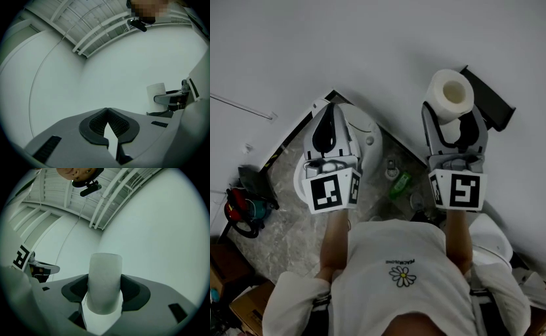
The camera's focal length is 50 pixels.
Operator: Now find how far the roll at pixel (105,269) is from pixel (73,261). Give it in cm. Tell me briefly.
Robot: approx 114.6 centimetres
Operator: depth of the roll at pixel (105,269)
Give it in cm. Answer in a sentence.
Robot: It's 7.2 centimetres away.
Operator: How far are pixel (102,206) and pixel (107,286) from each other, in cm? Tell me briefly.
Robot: roughly 174.3 centimetres
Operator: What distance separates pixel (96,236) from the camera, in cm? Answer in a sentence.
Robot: Its depth is about 153.8 centimetres.
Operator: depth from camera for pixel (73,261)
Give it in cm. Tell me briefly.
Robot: Somewhere near 96.1 centimetres.
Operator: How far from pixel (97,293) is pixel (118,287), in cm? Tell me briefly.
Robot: approx 3.8 centimetres
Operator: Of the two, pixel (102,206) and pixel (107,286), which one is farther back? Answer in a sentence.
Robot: That would be pixel (102,206).
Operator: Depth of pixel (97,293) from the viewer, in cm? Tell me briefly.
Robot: Depth: 6.4 centimetres.
